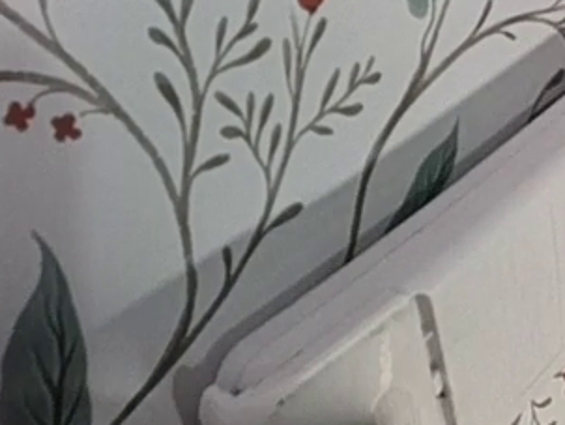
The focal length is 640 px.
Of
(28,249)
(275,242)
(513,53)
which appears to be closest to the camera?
(28,249)

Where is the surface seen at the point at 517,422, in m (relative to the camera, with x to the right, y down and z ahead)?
(0.062, 0.057, 0.156)

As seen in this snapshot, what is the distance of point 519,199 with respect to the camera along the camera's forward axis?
0.111 m

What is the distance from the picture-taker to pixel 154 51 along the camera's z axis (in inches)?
3.39

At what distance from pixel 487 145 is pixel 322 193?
0.147 feet

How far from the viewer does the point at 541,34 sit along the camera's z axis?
137 millimetres

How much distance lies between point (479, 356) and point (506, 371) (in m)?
0.011

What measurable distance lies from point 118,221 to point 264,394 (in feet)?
0.105

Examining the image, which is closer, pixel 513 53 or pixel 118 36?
pixel 118 36

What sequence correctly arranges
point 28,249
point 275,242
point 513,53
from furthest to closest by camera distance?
point 513,53
point 275,242
point 28,249

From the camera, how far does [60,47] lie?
0.258 ft

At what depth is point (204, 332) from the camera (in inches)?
3.86

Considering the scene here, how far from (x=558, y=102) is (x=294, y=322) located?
7.8 centimetres

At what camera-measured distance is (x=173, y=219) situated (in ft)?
0.302

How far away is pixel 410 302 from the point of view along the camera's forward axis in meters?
0.099

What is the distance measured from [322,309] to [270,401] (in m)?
0.018

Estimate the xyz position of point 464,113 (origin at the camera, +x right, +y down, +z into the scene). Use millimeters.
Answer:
(37, -20, 125)

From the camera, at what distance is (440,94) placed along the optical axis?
11.9 centimetres

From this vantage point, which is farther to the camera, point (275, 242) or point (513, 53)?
point (513, 53)

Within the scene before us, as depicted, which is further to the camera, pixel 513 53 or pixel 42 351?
pixel 513 53

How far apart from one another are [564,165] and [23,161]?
9.7 cm

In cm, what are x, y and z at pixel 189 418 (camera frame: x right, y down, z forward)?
(-1.5, 3.3, 9.9)

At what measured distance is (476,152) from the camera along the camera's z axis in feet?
0.420
